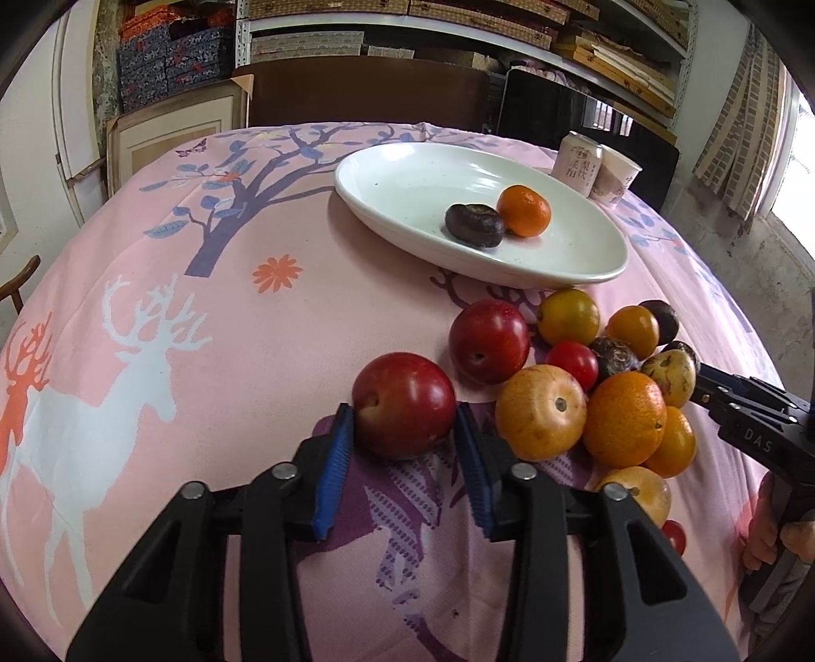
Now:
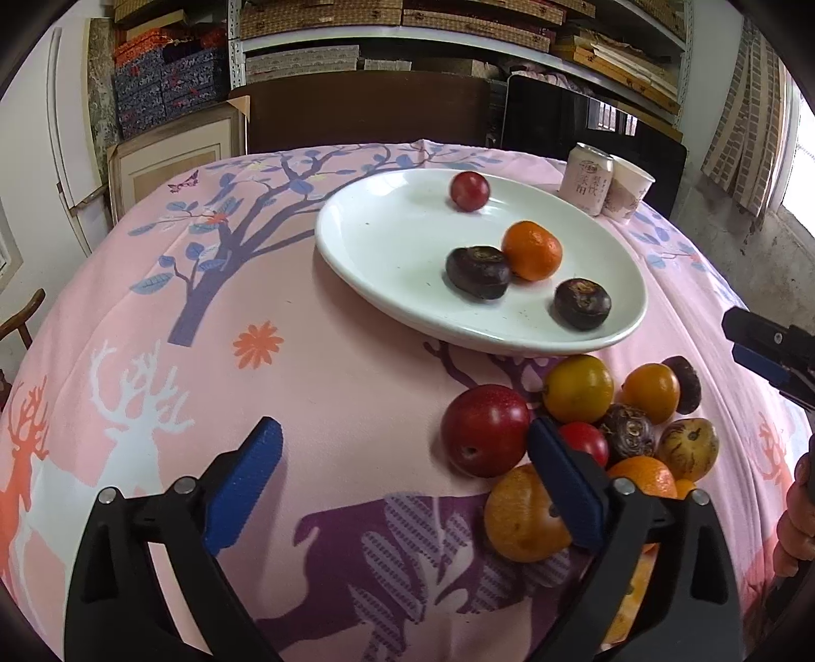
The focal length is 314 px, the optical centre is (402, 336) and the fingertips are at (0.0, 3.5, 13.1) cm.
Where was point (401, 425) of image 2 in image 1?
[413, 340]
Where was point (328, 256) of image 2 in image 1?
[348, 196]
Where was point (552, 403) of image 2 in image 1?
[546, 328]
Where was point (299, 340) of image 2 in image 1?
[318, 270]
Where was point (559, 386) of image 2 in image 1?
[551, 312]
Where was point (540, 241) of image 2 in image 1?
[532, 200]
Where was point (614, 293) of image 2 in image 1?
[598, 249]
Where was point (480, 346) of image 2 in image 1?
[483, 273]
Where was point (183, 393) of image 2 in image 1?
[201, 316]
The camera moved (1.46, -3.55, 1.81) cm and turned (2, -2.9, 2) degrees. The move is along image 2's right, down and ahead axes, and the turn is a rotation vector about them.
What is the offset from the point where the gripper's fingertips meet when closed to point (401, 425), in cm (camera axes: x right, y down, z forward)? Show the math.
Same point in image 1: (413, 340)
Lens distortion: small
Corrected for the turn = (413, 340) rotated by (-2, 2.9, -2) degrees = (429, 350)
Shift in y = 350 - 425 = -75 px
Pixels from centre = 350 - 336 = 14 px
Depth = (focal length · move down - pixels from centre · move ahead) / shift = (314 · (-3.55) - 14 · 1.81) / (-75) = (-1114.7 - 25.34) / (-75) = -1140.04 / (-75) = 15.2 cm
Right of the camera ≈ -0.1 cm
Down from the camera ≈ 4.5 cm
From the fingertips = (right, down, depth) - fingertips = (-0.1, 4.5, 15.2) - (0.0, 3.5, 13.1) = (-0.1, 1.0, 2.1) cm
Is that point where the fingertips would close? no
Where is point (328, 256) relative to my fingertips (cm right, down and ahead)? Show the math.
Same point in image 1: (348, 196)
Lens distortion: too large to triangulate
Estimated depth ≈ 17.1 cm
Right of the camera ≈ -4.2 cm
Down from the camera ≈ -4.5 cm
From the fingertips = (right, down, depth) - fingertips = (-4.2, -4.5, 17.1) - (0.0, 3.5, 13.1) = (-4.2, -8.0, 4.0) cm
Is that point where the fingertips would close? no
